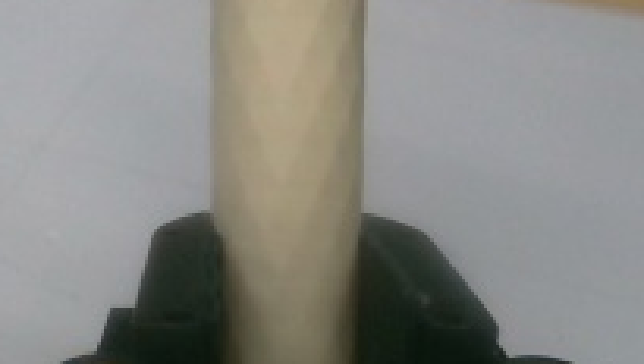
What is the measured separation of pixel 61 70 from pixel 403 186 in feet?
0.483

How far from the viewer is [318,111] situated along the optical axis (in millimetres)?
90

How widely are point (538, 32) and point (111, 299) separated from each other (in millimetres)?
217

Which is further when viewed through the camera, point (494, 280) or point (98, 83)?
point (98, 83)

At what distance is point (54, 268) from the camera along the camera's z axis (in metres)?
0.212

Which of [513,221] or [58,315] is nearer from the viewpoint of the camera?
[58,315]

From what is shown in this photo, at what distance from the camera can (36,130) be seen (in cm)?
25.3

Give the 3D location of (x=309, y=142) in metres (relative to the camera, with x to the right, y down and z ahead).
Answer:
(-0.002, -0.005, 0.090)

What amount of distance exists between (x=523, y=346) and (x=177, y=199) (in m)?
0.122

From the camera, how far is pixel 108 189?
23.6cm

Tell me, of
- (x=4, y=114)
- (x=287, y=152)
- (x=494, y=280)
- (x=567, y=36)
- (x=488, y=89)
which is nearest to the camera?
(x=287, y=152)

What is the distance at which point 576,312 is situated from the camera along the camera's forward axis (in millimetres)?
222

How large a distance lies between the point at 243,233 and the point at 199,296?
0.044ft

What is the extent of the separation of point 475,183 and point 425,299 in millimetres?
181

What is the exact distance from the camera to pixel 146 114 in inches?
10.40

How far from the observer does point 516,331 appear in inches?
8.44

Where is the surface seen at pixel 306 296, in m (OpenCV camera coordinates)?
(-0.002, 0.015, 0.089)

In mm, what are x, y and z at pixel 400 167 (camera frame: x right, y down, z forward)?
(27, -5, 256)

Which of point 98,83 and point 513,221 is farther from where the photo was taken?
point 98,83

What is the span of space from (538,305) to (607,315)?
21mm

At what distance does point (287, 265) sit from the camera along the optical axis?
0.290 feet

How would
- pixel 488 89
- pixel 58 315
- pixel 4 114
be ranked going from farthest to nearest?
pixel 488 89, pixel 4 114, pixel 58 315

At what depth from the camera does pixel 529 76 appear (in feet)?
0.976
